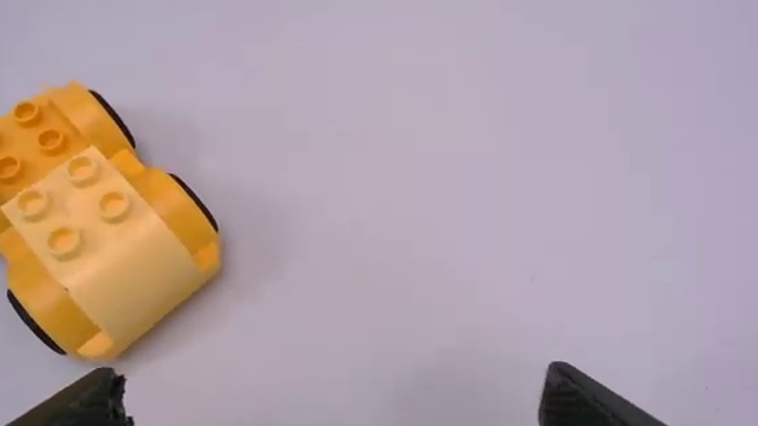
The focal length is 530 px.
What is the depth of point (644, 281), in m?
0.190
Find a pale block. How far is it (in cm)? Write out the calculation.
Pixel: (105, 237)
Edge pixels: (47, 176), (164, 314)
Size in the image = √((164 − 47)² + (314 − 176)²) = 181 px
True size ≈ 5.3 cm
Depth = focal length × true size / size in the image = 530 × 5.3 / 181 = 15.5 cm
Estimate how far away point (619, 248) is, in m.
0.196
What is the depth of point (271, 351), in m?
0.174
